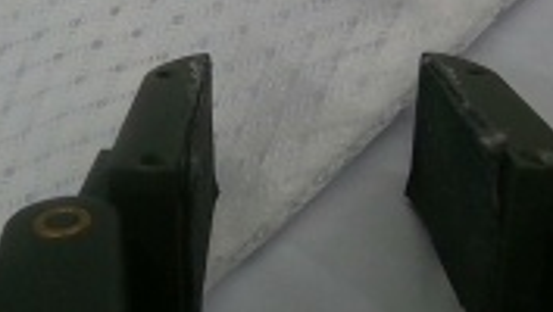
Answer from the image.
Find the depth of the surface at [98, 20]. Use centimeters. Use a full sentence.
The depth at the surface at [98, 20] is 12.9 centimetres.

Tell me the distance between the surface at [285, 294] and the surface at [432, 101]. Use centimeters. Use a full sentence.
The distance from the surface at [285, 294] to the surface at [432, 101] is 4.2 centimetres.

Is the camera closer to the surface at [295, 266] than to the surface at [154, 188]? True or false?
False

